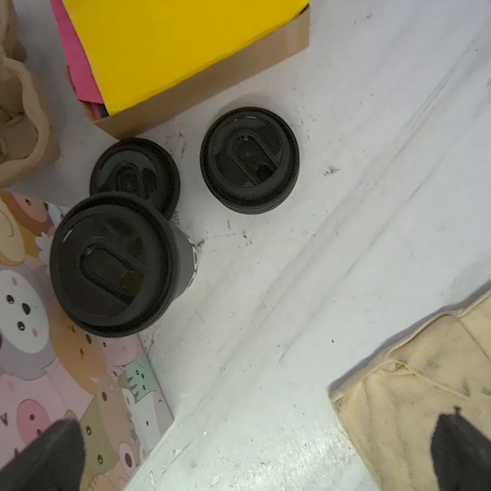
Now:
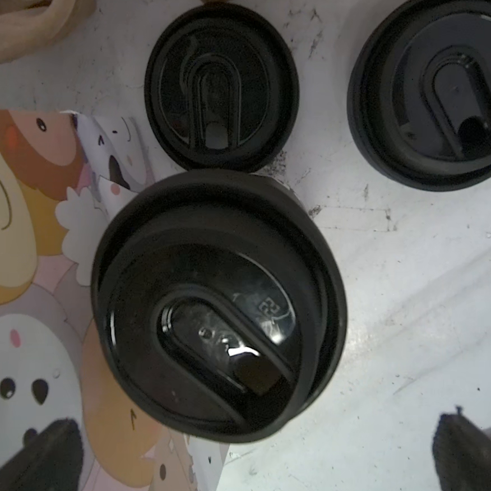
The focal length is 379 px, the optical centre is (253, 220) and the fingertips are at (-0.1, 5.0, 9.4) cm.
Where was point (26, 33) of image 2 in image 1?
[18, 167]
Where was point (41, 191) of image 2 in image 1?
[28, 229]
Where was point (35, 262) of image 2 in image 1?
[24, 256]
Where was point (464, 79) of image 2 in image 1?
[250, 147]
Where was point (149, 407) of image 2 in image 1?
[77, 313]
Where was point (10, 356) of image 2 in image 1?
[12, 287]
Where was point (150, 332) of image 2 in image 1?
[76, 269]
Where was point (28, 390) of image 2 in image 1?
[20, 304]
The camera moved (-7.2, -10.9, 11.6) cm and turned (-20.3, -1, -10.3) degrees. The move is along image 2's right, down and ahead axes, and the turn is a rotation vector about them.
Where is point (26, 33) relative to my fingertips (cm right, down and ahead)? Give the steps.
Same point in image 1: (18, 167)
Lens distortion: small, but non-square pixels can throw off triangulation
Estimated depth ≈ 17.6 cm
Right of the camera ≈ -10.6 cm
Down from the camera ≈ -8.2 cm
From the fingertips = (right, down, depth) - fingertips = (-10.6, -8.2, 17.6) - (-0.1, 5.0, 9.4) = (-10.5, -13.2, 8.2) cm
Between the fingers? no
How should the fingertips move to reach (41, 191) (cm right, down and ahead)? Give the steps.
Same point in image 1: (28, 229)
Lens distortion: small
With the camera's turn undone = (28, 229) rotated by (20.3, 1, 10.3) degrees = (35, 47)
Parallax in y = 47 - 191 = -144 px
Pixels from centre = 47 - 220 = -173 px
Depth = (focal length · move down - pixels from centre · move ahead) / parallax = (379 · (-10.9) - (-173) · 11.6) / (-144) = (-4131.1 - (-2006.8)) / (-144) = -2124.3 / (-144) = 14.8 cm
Right of the camera = (x - centre x) · depth / focal length = (41 - 253) · 14.8 / 379 = -8.3 cm
Down from the camera = (y - centre y) · depth / focal length = (191 - 220) · 14.8 / 379 = -1.1 cm
From the fingertips = (right, down, depth) - fingertips = (-8.3, -1.1, 14.8) - (-0.1, 5.0, 9.4) = (-8.2, -6.1, 5.4) cm
Between the fingers? no
